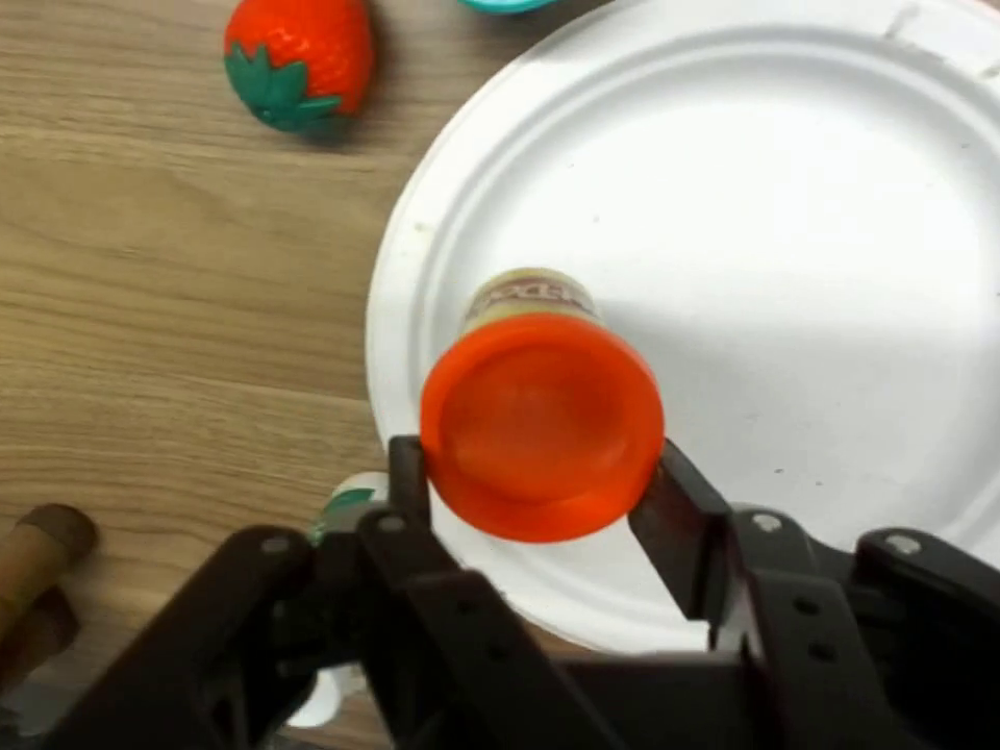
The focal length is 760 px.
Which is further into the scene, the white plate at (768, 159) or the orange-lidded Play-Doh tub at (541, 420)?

white plate

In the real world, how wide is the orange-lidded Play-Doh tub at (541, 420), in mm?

48

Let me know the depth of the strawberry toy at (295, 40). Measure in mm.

205

